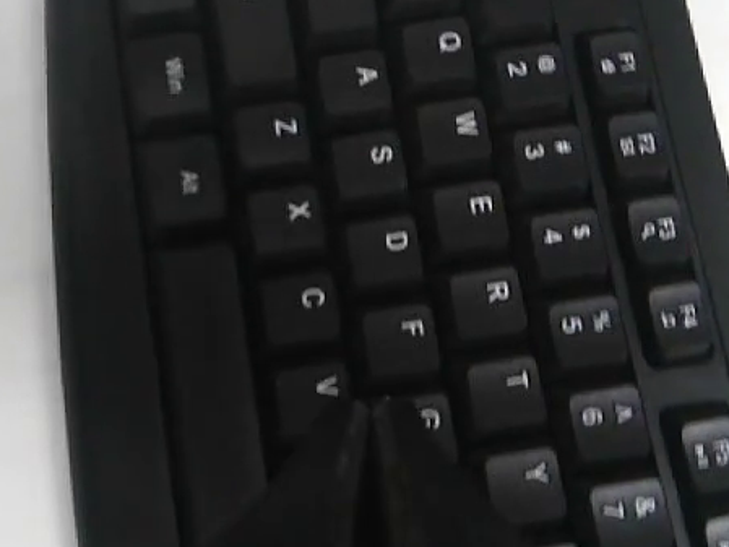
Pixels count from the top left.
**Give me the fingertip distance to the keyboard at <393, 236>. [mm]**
~60 mm

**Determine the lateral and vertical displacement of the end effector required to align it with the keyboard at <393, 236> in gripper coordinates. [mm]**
6 mm to the right, then 24 mm up

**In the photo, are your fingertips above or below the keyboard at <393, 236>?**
below

